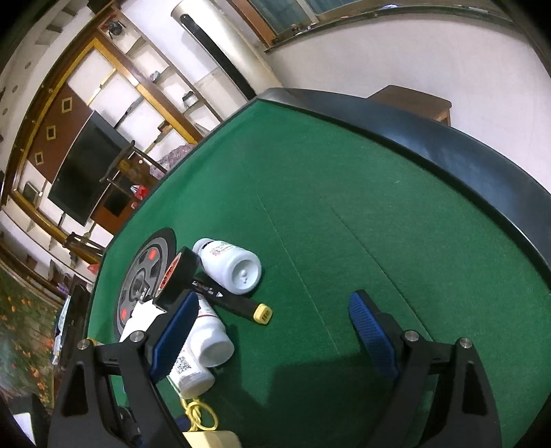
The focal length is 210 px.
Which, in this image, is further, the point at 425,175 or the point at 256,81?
the point at 256,81

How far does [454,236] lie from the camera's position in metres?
0.099

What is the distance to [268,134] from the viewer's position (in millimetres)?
329

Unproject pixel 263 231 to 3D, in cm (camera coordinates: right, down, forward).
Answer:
(-1.0, -0.1, 19.9)

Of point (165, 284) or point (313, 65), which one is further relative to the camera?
point (313, 65)

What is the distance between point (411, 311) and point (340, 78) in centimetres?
143.1

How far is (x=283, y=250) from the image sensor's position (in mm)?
173

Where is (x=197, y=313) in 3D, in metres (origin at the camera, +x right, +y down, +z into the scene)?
(-0.043, 0.045, 0.107)

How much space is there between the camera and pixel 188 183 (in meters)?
0.415

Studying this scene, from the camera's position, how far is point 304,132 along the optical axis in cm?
26.7

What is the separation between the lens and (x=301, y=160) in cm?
23.1

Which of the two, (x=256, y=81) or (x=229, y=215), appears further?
(x=256, y=81)

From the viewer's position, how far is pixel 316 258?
151 millimetres

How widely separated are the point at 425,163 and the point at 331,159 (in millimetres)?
97

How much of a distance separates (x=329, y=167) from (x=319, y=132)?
0.081 meters

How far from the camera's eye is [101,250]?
1.216m

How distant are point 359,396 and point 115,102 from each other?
8.211 ft
